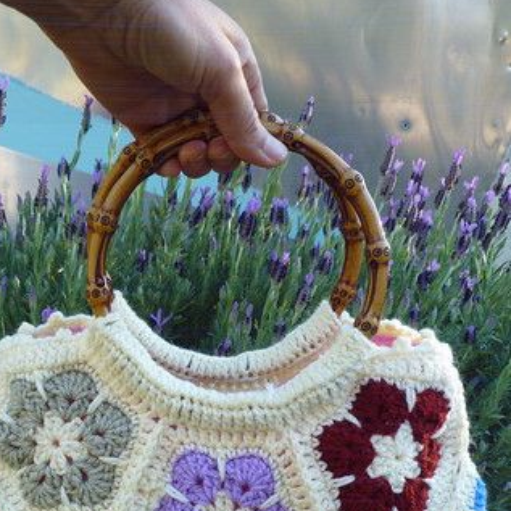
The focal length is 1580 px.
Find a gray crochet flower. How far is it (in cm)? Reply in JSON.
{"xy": [62, 439], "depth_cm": 86.9}
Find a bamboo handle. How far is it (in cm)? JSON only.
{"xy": [290, 137], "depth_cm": 91.0}
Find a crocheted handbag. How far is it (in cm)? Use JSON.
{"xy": [226, 492], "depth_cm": 86.3}
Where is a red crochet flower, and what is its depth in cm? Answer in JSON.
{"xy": [386, 453], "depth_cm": 87.5}
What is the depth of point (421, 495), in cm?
88.4
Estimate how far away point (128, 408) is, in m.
0.87
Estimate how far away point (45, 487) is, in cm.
87.3
